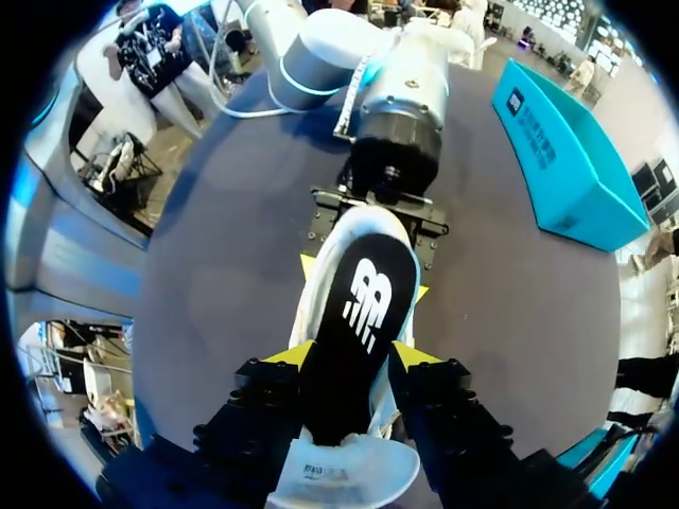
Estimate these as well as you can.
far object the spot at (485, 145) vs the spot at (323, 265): The spot at (485, 145)
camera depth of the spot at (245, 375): 7.7 cm
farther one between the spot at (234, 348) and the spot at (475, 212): The spot at (475, 212)
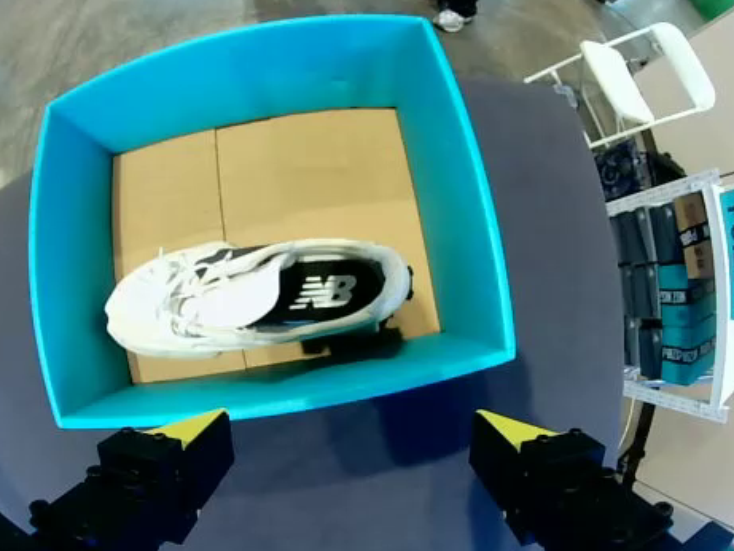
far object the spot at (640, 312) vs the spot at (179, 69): The spot at (640, 312)
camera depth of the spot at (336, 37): 24.2 cm
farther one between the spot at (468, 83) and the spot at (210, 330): The spot at (468, 83)
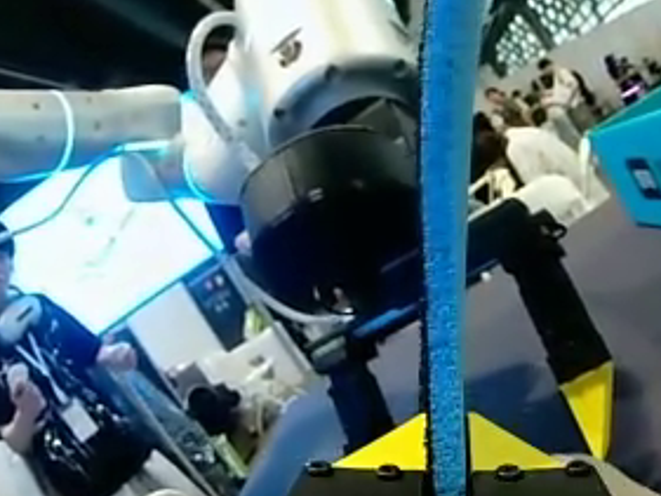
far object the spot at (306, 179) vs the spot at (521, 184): The spot at (521, 184)
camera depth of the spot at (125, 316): 185.8 cm
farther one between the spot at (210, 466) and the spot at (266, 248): The spot at (210, 466)
